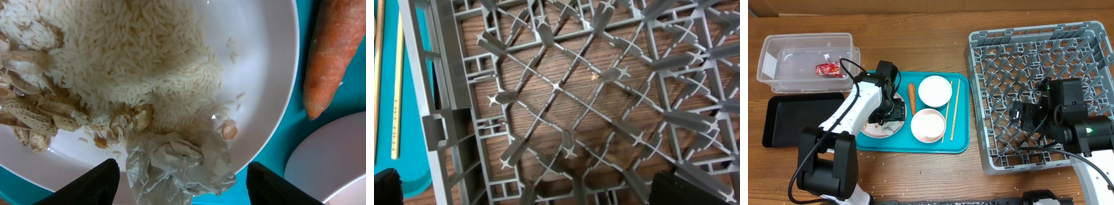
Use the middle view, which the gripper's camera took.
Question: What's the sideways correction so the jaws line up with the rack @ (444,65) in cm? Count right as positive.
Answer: -8.0

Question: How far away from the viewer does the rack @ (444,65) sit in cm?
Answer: 25.4

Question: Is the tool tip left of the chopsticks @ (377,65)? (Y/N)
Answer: N

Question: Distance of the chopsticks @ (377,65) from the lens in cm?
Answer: 32.3

